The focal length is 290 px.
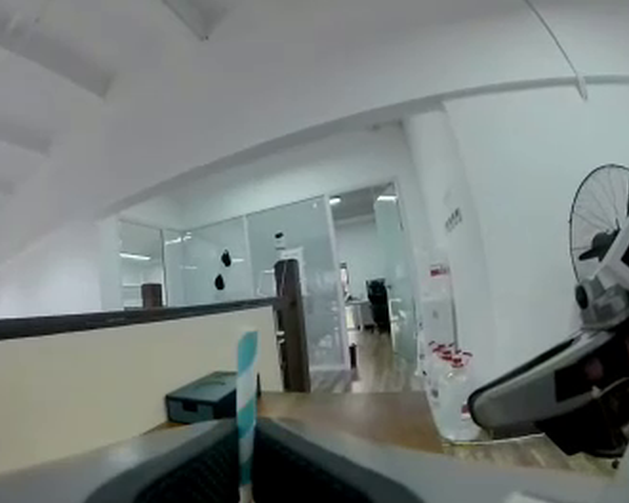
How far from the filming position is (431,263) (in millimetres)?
2777

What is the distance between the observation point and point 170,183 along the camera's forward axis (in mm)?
2339

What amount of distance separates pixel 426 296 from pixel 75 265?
3.872m

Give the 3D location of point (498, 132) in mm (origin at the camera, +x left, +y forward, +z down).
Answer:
(-1180, 1704, -755)

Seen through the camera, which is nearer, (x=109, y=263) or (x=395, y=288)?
(x=109, y=263)

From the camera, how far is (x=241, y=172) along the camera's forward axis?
4.253 meters

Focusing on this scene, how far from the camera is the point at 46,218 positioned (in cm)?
274.6

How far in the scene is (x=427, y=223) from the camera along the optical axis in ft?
11.406

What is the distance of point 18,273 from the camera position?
9.774 ft

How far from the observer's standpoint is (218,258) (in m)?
4.308

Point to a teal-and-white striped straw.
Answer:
[246, 368]

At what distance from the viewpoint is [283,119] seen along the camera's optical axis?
2.021 metres

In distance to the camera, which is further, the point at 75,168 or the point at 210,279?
the point at 210,279

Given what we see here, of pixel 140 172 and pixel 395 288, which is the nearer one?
pixel 140 172

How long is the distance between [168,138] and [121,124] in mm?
821

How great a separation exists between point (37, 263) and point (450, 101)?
196.81 inches

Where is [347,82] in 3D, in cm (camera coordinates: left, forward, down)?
(-26.7, 192.9, -117.9)

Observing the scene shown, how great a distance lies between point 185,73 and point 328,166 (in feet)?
7.191
